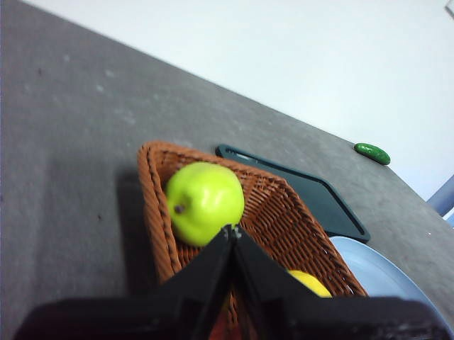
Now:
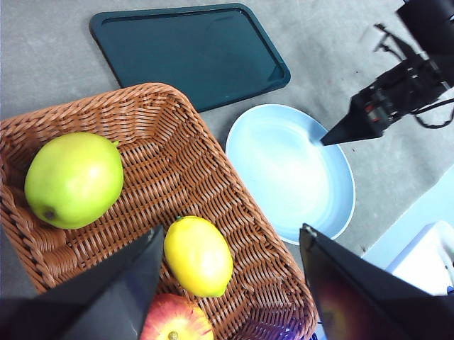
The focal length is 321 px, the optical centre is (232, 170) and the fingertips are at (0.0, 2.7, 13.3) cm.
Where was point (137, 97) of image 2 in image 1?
[256, 176]
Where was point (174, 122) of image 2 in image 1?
[280, 209]
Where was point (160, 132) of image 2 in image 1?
[263, 217]
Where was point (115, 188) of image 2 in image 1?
[238, 212]
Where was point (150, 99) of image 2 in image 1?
[264, 183]
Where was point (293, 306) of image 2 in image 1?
out of view
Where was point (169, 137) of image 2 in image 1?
[270, 223]
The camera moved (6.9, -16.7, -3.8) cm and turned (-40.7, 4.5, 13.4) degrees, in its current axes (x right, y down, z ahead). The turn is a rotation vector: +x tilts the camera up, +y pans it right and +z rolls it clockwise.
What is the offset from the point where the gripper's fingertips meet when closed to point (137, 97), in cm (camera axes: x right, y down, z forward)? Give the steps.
In image 1: (256, 176)
Lens distortion: small
Without the rotation = (256, 176) rotated by (40.7, -4.5, -13.4) degrees = (201, -98)
Disparity in y = -98 - 97 = -195 px
Pixels from centre = -98 - 170 = -268 px
Depth = (focal length * move down - pixels from centre * move ahead) / disparity = (321 * (-16.7) - (-268) * (-3.8)) / (-195) = (-5360.7 - 1018.4) / (-195) = -6379.1 / (-195) = 32.7 cm
Right of the camera = (x - centre x) * depth / focal length = (137 - 232) * 32.7 / 321 = -9.7 cm
Down from the camera = (y - centre y) * depth / focal length = (97 - 170) * 32.7 / 321 = -7.4 cm
From the fingertips = (right, down, depth) - fingertips = (-9.7, -7.4, 32.7) - (0.0, 2.7, 13.3) = (-9.7, -10.1, 19.4) cm
Would closing now pinch that exact spot? no
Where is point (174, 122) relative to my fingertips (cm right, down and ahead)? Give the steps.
In image 1: (280, 209)
Lens distortion: small
Without the rotation = (280, 209) rotated by (40.7, -4.5, -13.4) degrees = (239, -54)
Disparity in y = -54 - 122 = -176 px
Pixels from centre = -54 - 170 = -224 px
Depth = (focal length * move down - pixels from centre * move ahead) / disparity = (321 * (-16.7) - (-224) * (-3.8)) / (-176) = (-5360.7 - 851.2) / (-176) = -6211.9 / (-176) = 35.3 cm
Right of the camera = (x - centre x) * depth / focal length = (174 - 232) * 35.3 / 321 = -6.4 cm
Down from the camera = (y - centre y) * depth / focal length = (122 - 170) * 35.3 / 321 = -5.3 cm
From the fingertips = (right, down, depth) - fingertips = (-6.4, -5.3, 35.3) - (0.0, 2.7, 13.3) = (-6.4, -8.0, 22.0) cm
Would closing now pinch that exact spot? no
